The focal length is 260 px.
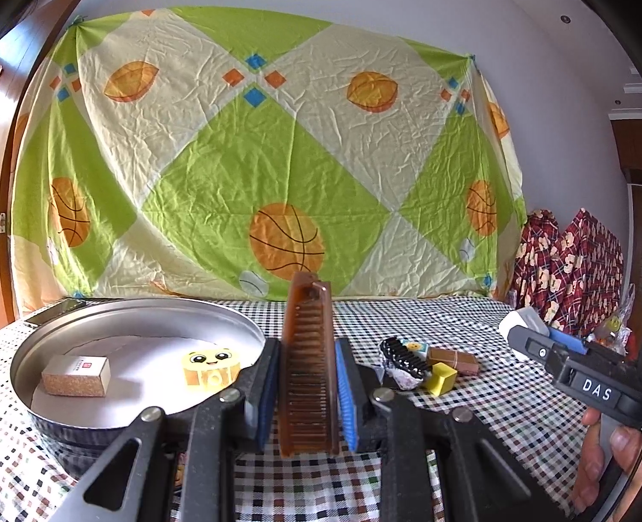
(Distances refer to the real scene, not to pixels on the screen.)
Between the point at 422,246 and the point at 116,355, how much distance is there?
0.643 meters

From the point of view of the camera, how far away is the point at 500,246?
2.231 ft

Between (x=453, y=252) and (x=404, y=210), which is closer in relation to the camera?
(x=404, y=210)

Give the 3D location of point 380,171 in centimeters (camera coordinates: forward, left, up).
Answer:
(55.1, -13.4, 20.0)

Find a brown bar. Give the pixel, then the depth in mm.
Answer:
(453, 359), 293 mm

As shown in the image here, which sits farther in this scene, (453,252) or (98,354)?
(453,252)

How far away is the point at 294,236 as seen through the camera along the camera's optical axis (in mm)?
523

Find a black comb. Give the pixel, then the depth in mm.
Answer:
[404,359], 255 mm

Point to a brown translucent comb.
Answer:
(310, 355)

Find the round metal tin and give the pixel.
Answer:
(58, 334)

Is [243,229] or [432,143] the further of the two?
[432,143]

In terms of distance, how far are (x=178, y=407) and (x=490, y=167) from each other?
2.942 ft

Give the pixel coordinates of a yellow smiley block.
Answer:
(212, 368)

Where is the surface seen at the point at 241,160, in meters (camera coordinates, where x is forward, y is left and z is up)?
(0.469, 0.153, 0.198)

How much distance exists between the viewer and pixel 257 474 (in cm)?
13.6

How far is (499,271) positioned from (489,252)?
8.3cm

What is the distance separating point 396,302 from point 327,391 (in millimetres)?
525

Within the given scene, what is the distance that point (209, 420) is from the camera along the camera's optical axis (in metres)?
0.061

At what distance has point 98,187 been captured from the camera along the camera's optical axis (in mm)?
395

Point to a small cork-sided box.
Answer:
(77, 374)

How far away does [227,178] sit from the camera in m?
0.467

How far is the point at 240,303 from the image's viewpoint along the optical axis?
0.521 metres

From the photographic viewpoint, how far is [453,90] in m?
0.579
